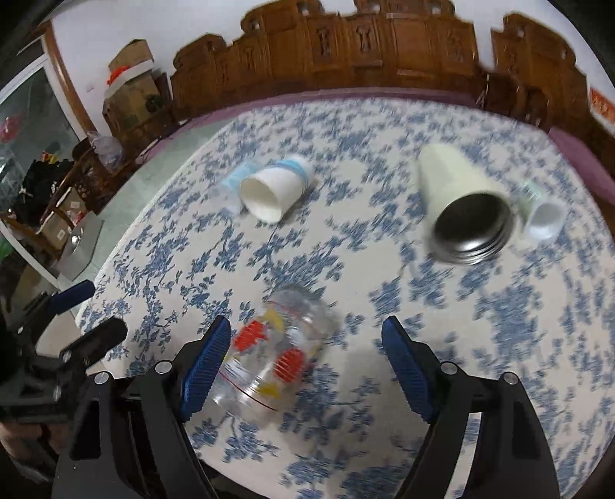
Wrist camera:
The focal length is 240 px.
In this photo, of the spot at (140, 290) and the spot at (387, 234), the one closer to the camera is the spot at (387, 234).
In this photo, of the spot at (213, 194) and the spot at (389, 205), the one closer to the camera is the spot at (389, 205).
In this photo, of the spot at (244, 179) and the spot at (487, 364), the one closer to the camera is the spot at (487, 364).
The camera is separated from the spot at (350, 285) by 22.6 centimetres.
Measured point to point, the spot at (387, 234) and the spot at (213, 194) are 30.4 centimetres apart.
